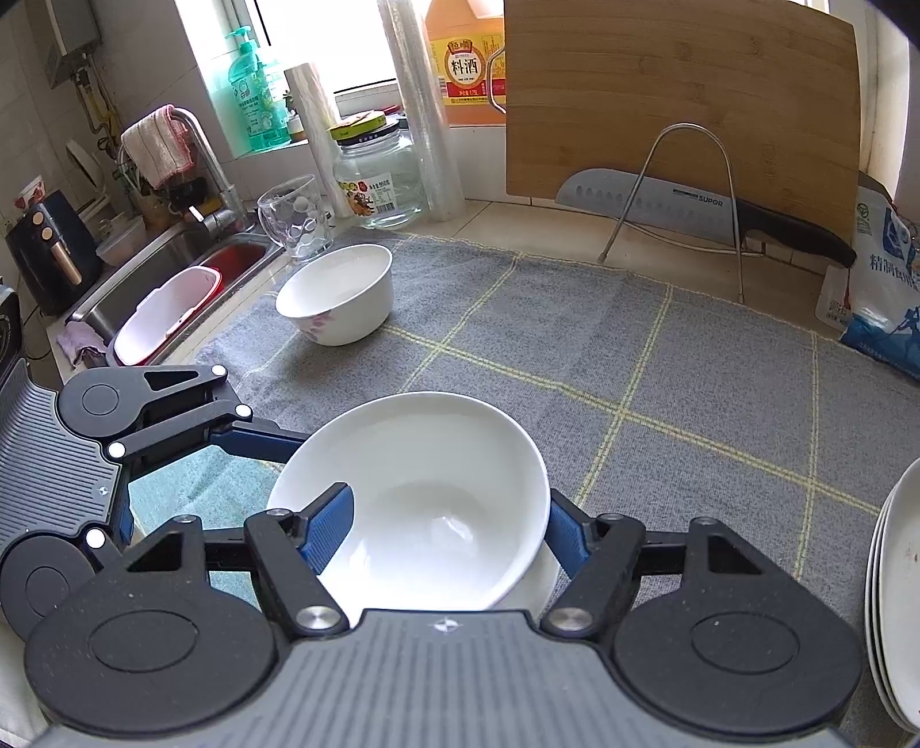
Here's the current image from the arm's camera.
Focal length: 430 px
The estimated width of the white bowl seen at [324, 286] is 90 millimetres.
The depth of the bamboo cutting board is 294 millimetres.
